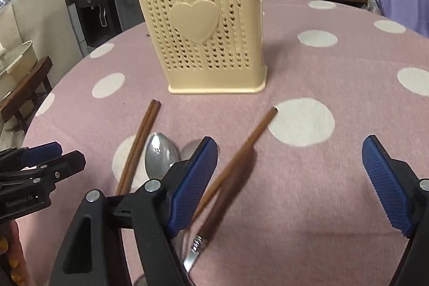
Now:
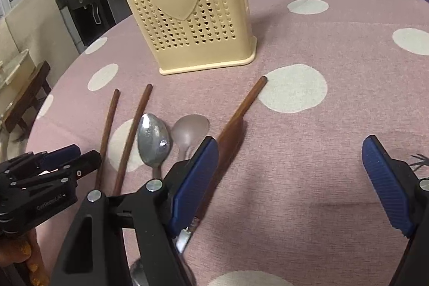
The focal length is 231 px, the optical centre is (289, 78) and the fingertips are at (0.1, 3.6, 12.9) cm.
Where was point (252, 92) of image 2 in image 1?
[262, 122]
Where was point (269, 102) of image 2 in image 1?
[279, 133]
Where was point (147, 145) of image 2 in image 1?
[156, 164]
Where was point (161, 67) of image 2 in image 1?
[170, 85]
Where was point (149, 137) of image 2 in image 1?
[158, 157]
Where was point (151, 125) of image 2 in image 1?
[161, 145]
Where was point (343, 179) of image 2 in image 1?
[346, 211]
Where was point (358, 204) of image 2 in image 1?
[359, 234]
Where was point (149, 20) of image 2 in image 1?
[165, 38]
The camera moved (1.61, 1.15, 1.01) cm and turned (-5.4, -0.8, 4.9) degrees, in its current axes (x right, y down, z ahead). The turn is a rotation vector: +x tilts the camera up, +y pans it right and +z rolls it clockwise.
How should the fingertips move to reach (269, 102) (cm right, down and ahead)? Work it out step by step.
In image 1: (279, 133)
Lens distortion: small
With the camera's turn undone = (279, 133) rotated by (5.4, 0.8, -4.9) degrees = (286, 111)
Shift in x = 286 - 269 = 17 px
Pixels from centre = 286 - 289 = -3 px
Depth = (focal length * move right - pixels from centre * move ahead) / shift = (231 * 1.61 - (-3) * 1.01) / 17 = (371.91 - (-3.03)) / 17 = 374.94 / 17 = 22.1 cm
Right of the camera = (x - centre x) * depth / focal length = (269 - 289) * 22.1 / 231 = -1.9 cm
Down from the camera = (y - centre y) * depth / focal length = (102 - 78) * 22.1 / 231 = 2.3 cm
From the fingertips = (right, down, depth) - fingertips = (-1.9, 2.3, 22.1) - (0.1, 3.6, 12.9) = (-2.0, -1.3, 9.2) cm
Would the fingertips close on that exact spot? no
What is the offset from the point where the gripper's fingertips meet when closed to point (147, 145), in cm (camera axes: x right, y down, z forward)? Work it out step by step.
In image 1: (156, 164)
Lens distortion: too large to triangulate
Depth ≈ 17.5 cm
Right of the camera ≈ -13.0 cm
Down from the camera ≈ 6.1 cm
From the fingertips = (right, down, depth) - fingertips = (-13.0, 6.1, 17.5) - (0.1, 3.6, 12.9) = (-13.1, 2.5, 4.6) cm
Would the fingertips close on that exact spot? no
